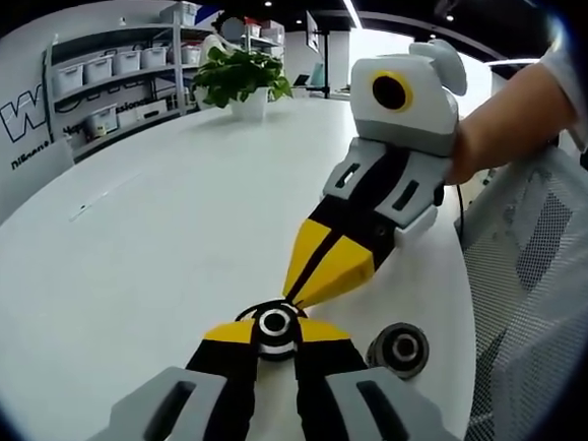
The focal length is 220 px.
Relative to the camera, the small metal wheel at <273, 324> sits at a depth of 12.3 cm.
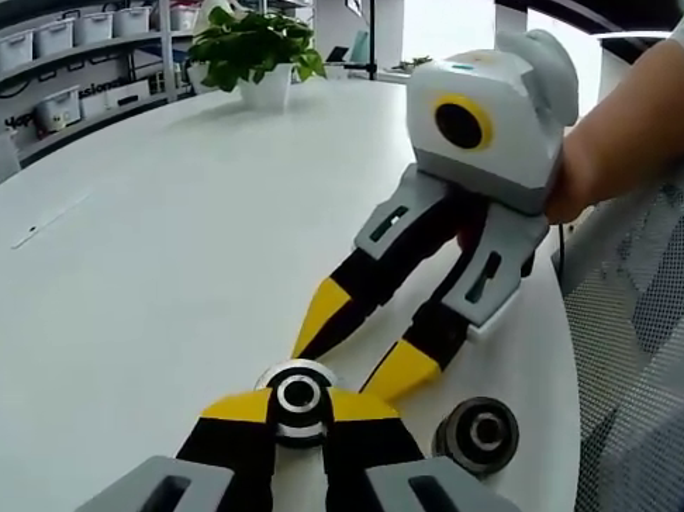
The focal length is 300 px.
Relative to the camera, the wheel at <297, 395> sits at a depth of 12.1 cm.
